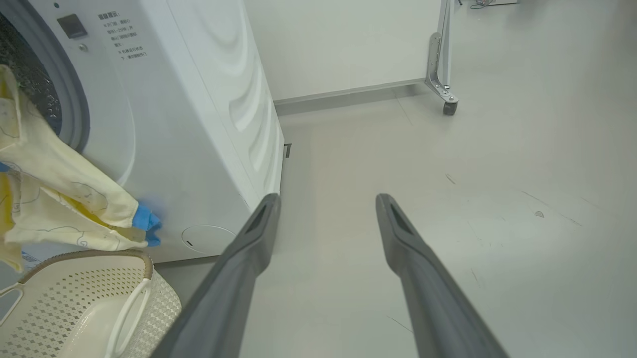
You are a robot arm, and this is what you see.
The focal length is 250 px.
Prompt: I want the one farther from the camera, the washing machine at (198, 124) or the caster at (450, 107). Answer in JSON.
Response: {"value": "caster"}

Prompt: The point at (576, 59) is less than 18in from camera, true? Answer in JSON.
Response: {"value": false}

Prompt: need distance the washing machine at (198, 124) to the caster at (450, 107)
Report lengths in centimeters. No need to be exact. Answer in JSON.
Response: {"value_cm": 72}

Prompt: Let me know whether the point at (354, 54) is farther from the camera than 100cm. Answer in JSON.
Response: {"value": false}

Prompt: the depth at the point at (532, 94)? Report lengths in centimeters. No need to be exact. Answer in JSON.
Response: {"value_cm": 74}

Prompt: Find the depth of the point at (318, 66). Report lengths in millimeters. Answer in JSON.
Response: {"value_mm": 763}

